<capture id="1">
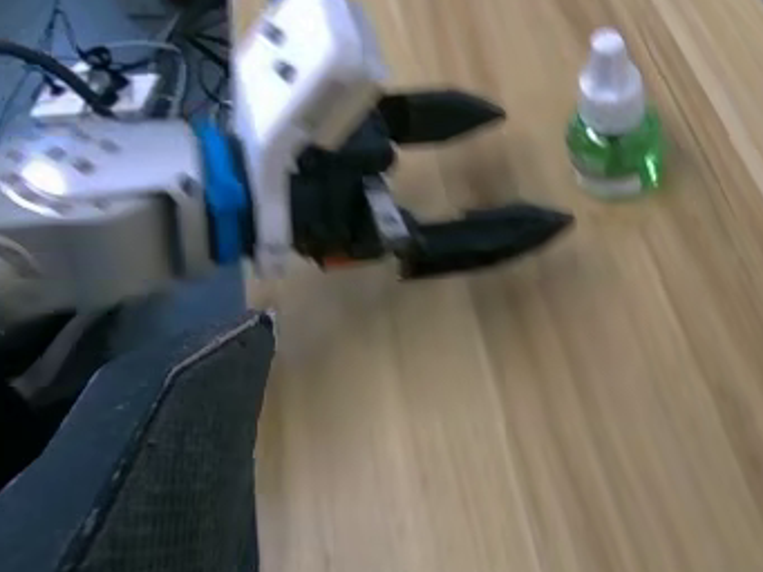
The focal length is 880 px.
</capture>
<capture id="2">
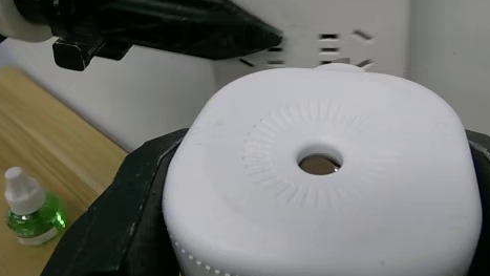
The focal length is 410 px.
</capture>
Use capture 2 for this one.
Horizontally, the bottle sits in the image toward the left.
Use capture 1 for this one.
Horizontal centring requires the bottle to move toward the left.
